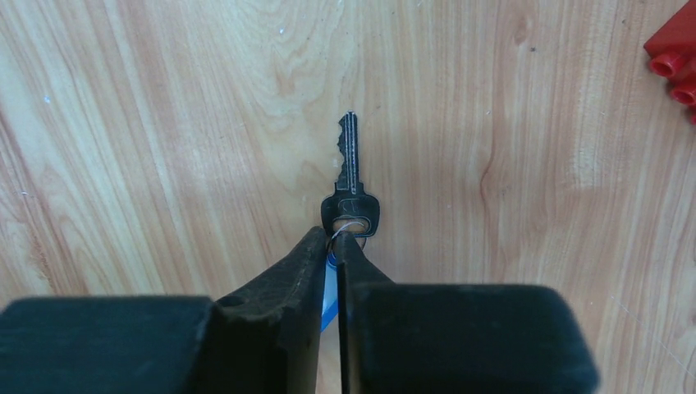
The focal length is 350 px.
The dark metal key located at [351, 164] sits 14.2 cm from the camera.
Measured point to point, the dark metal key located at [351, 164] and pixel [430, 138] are 3.3 cm apart.
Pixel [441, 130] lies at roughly 14.0 cm from the camera.
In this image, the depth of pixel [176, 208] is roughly 14.3 cm.
